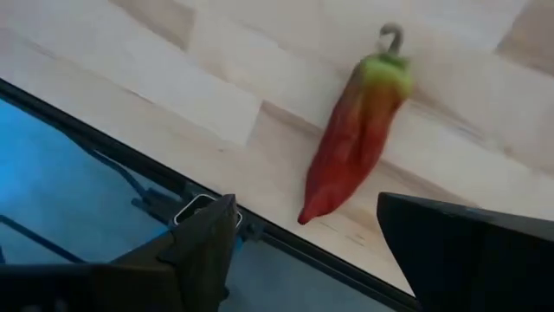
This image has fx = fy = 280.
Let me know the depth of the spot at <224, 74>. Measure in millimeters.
Approximately 215mm
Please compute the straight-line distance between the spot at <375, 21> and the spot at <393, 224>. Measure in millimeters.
Approximately 141mm
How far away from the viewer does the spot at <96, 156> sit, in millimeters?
Approximately 276mm
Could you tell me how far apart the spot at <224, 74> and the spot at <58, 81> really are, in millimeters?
Approximately 170mm
